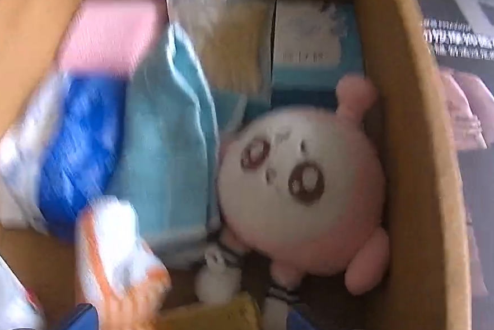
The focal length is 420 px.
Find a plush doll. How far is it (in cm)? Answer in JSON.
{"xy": [303, 185], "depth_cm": 20.7}
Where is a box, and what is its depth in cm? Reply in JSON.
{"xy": [415, 151], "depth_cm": 17.3}
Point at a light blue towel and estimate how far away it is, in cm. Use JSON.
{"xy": [174, 151], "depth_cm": 27.0}
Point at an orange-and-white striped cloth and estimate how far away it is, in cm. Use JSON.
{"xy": [117, 264], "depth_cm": 23.4}
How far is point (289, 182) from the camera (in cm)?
20.9
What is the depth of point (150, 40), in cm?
34.5
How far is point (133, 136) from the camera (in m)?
0.285
